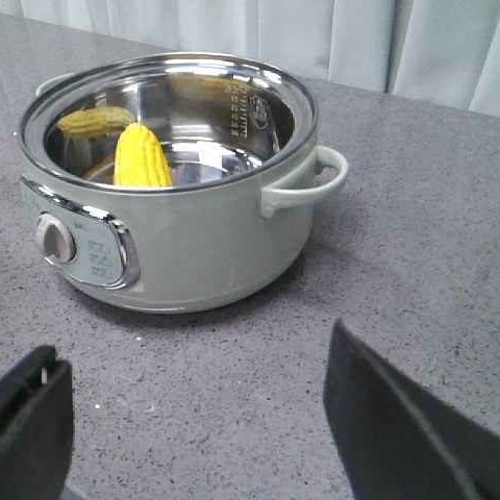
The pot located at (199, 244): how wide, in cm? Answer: Probably around 22.8 cm.
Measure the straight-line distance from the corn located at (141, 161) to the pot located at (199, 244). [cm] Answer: Around 11.6 cm, point to point.
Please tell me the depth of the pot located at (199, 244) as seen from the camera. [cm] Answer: Its depth is about 35.2 cm.
